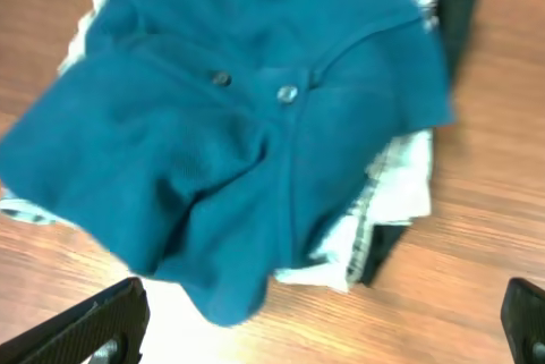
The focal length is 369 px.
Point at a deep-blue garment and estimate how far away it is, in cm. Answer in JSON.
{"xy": [226, 131], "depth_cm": 20.9}
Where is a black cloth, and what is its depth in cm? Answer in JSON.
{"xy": [457, 7], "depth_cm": 28.0}
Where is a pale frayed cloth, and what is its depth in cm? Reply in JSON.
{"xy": [401, 183], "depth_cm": 24.7}
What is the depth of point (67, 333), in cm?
6.7
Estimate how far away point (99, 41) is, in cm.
23.3
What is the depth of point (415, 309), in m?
0.29
